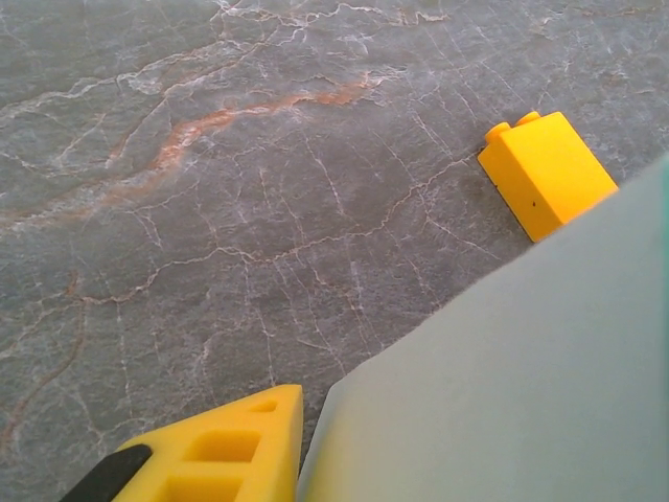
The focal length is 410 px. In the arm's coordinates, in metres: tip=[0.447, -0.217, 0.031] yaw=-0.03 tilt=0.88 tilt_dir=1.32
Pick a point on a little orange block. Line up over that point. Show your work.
Little orange block: pixel (539, 164)
Spot straight below the gripper: (324, 406)
Offset right in the picture: about 0.073 m
Offset up in the picture: about 0.076 m
Picture right, in the arm's axes = (cos(yaw), sin(yaw)) = (cos(-0.03), sin(-0.03)) = (1.000, -0.030)
Picture up, in the arm's axes = (-sin(yaw), cos(yaw)) = (0.030, 1.000)
Move = offset right * picture right + offset up * picture up = 0.073 * (1.000, -0.030) + 0.076 * (0.030, 1.000) = (0.075, 0.074) m
Target = tip + move = (0.447, -0.217) + (0.075, 0.074) = (0.522, -0.143) m
Length of the move = sqrt(0.075^2 + 0.074^2) = 0.105 m
Lined up already (within 0.02 m)? 0.105 >= 0.02, so no
